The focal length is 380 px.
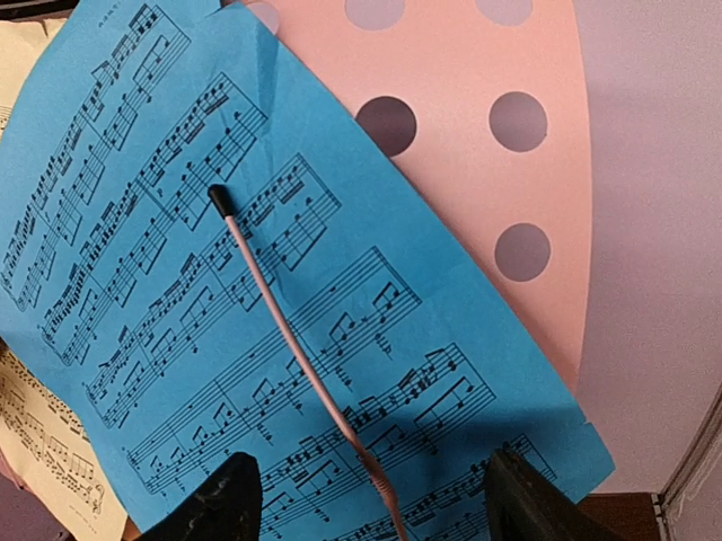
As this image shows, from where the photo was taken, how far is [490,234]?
0.403 feet

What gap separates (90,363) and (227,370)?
8.5cm

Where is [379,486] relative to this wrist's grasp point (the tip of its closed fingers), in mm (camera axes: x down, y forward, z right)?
(21, 26, 3)

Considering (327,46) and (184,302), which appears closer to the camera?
(327,46)

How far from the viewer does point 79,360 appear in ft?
0.494

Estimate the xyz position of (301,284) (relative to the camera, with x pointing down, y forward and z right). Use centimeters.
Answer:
(0.6, 12.5, -2.1)

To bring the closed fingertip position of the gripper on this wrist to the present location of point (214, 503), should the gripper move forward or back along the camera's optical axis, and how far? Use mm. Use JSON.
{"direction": "back", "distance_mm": 27}

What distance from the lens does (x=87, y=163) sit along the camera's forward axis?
12.5 centimetres

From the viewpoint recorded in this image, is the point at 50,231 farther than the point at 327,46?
Yes

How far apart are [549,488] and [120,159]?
0.172 m

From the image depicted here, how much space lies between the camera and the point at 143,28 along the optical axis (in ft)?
0.357

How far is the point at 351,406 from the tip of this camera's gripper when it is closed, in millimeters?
35

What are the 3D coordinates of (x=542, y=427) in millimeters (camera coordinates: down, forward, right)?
(56, 116, 61)

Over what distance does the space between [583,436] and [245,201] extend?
0.146 metres

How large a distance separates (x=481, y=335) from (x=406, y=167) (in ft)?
0.193

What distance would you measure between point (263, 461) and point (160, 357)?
59 millimetres

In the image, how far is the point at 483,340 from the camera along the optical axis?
119mm

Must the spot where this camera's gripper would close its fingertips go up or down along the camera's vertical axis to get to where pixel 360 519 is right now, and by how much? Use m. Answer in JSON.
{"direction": "down", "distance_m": 0.042}

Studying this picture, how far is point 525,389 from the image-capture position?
4.60 inches

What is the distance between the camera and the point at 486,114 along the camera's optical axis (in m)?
0.112

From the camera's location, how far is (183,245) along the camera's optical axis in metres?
0.131

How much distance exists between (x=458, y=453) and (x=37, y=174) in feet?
0.687

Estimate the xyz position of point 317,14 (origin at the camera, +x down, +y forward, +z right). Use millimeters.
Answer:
(-85, 109, -16)

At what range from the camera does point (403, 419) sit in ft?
0.404
